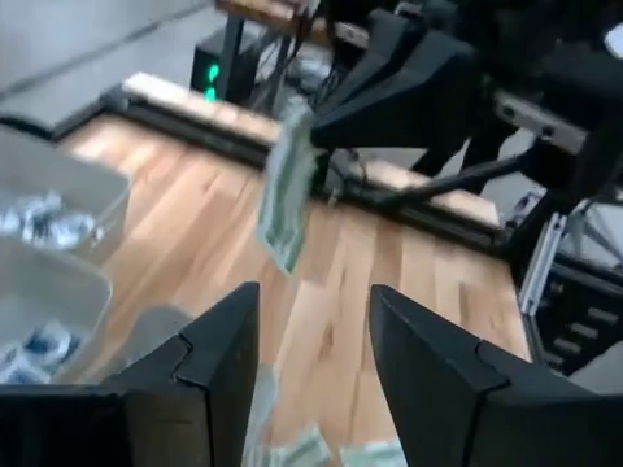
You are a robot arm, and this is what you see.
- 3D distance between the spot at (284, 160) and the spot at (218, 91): 182.0 cm
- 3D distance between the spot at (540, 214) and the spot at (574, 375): 35.3 cm
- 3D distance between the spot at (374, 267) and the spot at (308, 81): 239.6 cm
